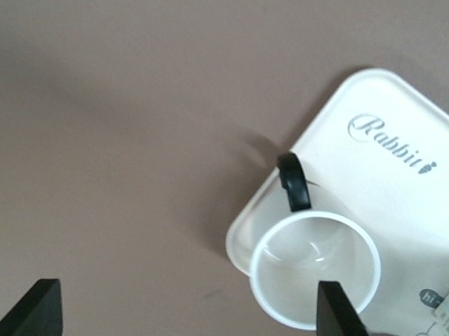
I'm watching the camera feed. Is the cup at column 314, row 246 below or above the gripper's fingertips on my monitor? above
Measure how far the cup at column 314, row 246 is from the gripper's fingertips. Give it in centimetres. 25.8 cm
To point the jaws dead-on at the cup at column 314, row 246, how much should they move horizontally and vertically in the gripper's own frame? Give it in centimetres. right 10.0 cm, then down 5.7 cm
